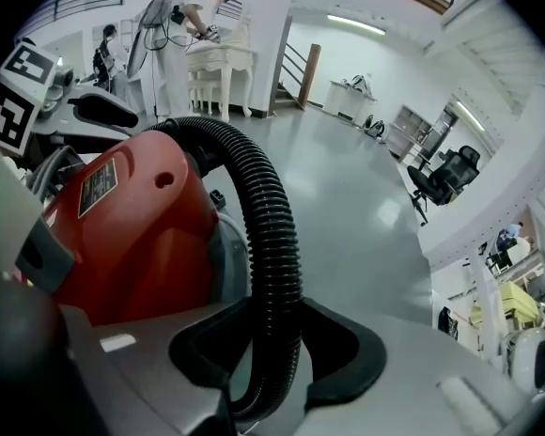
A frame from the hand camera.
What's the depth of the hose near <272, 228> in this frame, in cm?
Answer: About 9.2 cm
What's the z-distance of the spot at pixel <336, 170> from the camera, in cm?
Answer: About 102.8 cm
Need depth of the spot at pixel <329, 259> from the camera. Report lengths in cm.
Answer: About 53.8 cm
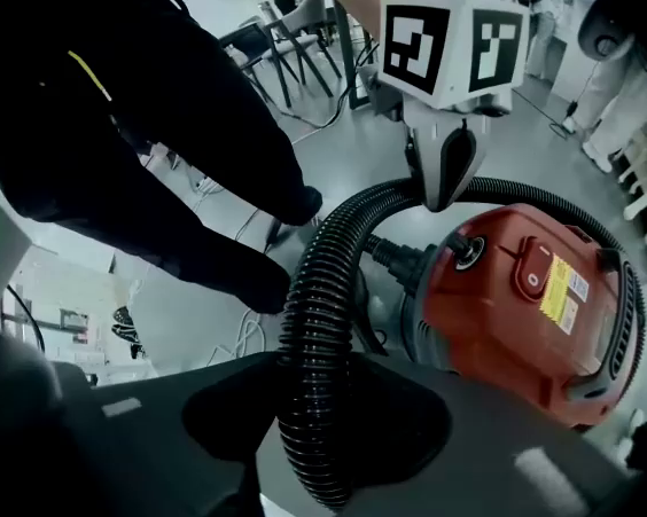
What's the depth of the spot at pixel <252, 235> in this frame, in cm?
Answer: About 78.9 cm
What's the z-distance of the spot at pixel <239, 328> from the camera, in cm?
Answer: About 63.7 cm
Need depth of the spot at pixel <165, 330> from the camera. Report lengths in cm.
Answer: About 79.2 cm
